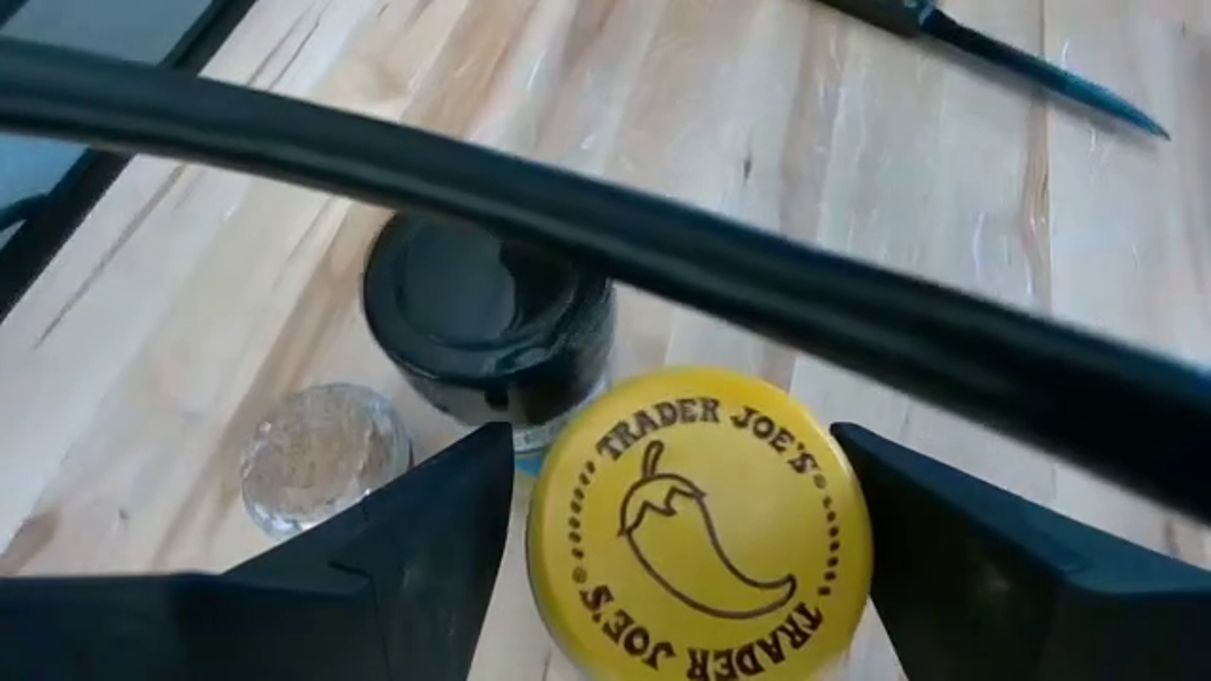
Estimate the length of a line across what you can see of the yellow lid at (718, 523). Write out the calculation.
Actual size ≈ 4.6 cm
Opposite edges: (530, 523), (867, 523)
Apparent size = 867 − 530 = 337 px
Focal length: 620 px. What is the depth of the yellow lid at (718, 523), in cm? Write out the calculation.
Depth = focal length × actual size ÷ apparent size = 620 × 4.6 ÷ 337 = 8.5 cm
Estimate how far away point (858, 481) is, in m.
0.086
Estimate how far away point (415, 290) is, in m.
0.102
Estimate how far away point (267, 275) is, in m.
0.226
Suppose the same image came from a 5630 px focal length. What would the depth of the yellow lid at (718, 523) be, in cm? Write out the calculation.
Depth = focal length × actual size ÷ apparent size = 5630 × 4.6 ÷ 337 = 76.8 cm
